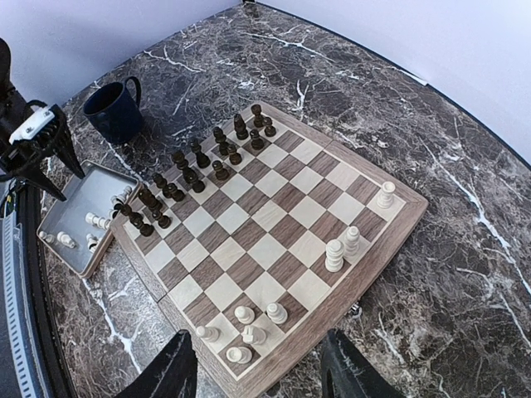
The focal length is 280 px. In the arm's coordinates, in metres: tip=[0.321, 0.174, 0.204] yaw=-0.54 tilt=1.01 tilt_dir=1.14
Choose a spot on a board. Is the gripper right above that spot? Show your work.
Board: at (244, 240)
Where the gripper would land: (289, 351)
Offset right in the picture ≈ -0.044 m
Offset up in the picture ≈ 0.116 m
Picture right, in the arm's axes = (cos(yaw), sin(yaw)) = (cos(-0.54), sin(-0.54)) = (0.858, -0.514)
Picture up, in the arm's axes = (-sin(yaw), cos(yaw)) = (0.514, 0.858)
Move = offset right * picture right + offset up * picture up = -0.044 * (0.858, -0.514) + 0.116 * (0.514, 0.858) = (0.022, 0.122) m
New position = tip + move = (0.321, 0.174) + (0.022, 0.122) = (0.343, 0.296) m
Length of the move = sqrt(0.022^2 + 0.122^2) = 0.124 m
Lined up (within 0.02 m)? 0.124 >= 0.02, so no
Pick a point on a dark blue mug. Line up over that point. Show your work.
Dark blue mug: at (111, 109)
Where the gripper would land: (289, 351)
Offset right in the picture ≈ -0.262 m
Offset up in the picture ≈ 0.334 m
Picture right, in the arm's axes = (cos(yaw), sin(yaw)) = (cos(-0.54), sin(-0.54)) = (0.858, -0.514)
Picture up, in the arm's axes = (-sin(yaw), cos(yaw)) = (0.514, 0.858)
Move = offset right * picture right + offset up * picture up = -0.262 * (0.858, -0.514) + 0.334 * (0.514, 0.858) = (-0.053, 0.421) m
New position = tip + move = (0.321, 0.174) + (-0.053, 0.421) = (0.268, 0.595) m
Length of the move = sqrt((-0.053)^2 + 0.421^2) = 0.424 m
Lined up already (within 0.02 m)? 0.424 >= 0.02, so no
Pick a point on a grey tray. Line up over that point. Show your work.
Grey tray: at (89, 194)
Where the gripper would land: (289, 351)
Offset right in the picture ≈ -0.323 m
Offset up in the picture ≈ 0.225 m
Picture right, in the arm's axes = (cos(yaw), sin(yaw)) = (cos(-0.54), sin(-0.54)) = (0.858, -0.514)
Picture up, in the arm's axes = (-sin(yaw), cos(yaw)) = (0.514, 0.858)
Move = offset right * picture right + offset up * picture up = -0.323 * (0.858, -0.514) + 0.225 * (0.514, 0.858) = (-0.161, 0.359) m
New position = tip + move = (0.321, 0.174) + (-0.161, 0.359) = (0.160, 0.533) m
Length of the move = sqrt((-0.161)^2 + 0.359^2) = 0.393 m
Lined up already (within 0.02 m)? 0.393 >= 0.02, so no
